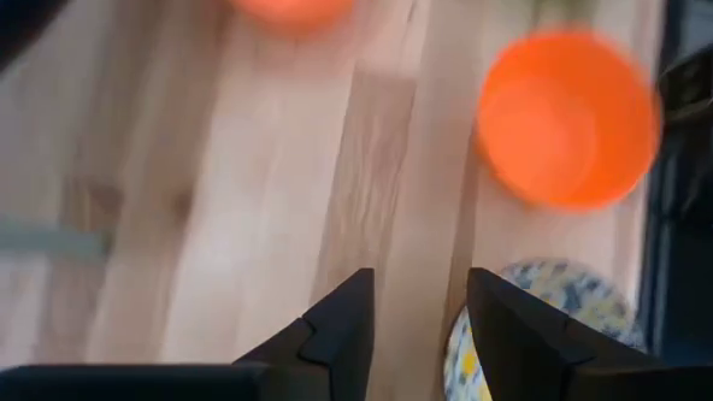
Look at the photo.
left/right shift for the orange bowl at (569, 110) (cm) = right 12
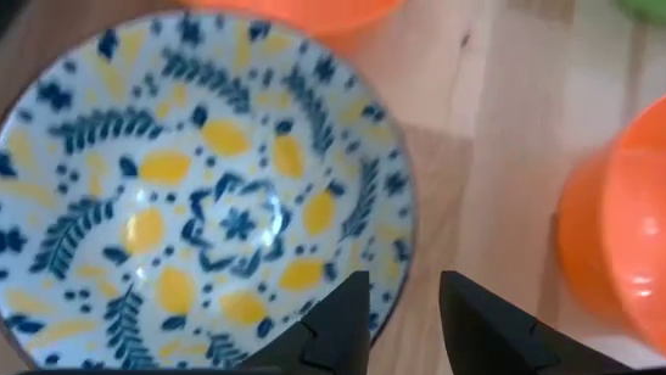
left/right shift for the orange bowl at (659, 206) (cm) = right 13
